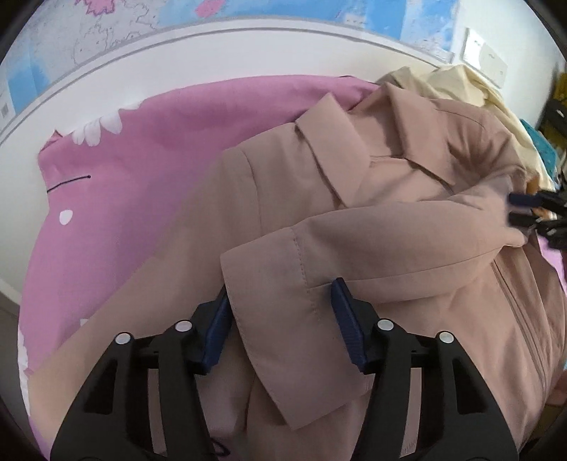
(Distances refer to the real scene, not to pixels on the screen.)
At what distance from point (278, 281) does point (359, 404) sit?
0.086 metres

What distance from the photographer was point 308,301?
4.15 inches

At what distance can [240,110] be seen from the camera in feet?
0.812

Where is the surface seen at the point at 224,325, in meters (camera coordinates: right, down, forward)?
(-0.026, 0.043, 0.088)

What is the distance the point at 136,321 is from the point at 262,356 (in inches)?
2.96

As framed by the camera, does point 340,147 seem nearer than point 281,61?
Yes

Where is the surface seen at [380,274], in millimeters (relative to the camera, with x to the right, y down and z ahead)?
(52, 24, 107)

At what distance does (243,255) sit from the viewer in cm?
11.3

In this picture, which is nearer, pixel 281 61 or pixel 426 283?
pixel 426 283

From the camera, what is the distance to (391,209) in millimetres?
110

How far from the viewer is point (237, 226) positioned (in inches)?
5.27

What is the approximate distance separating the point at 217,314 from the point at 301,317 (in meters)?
0.041

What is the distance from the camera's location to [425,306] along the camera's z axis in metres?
0.111

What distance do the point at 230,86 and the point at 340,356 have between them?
29.4 cm

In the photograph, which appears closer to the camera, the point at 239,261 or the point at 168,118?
the point at 239,261

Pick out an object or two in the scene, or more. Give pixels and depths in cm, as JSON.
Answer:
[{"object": "pink floral bedsheet", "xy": [142, 170], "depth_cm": 22.5}]

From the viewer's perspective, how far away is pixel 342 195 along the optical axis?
17.2cm

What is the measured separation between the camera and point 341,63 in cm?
23.7
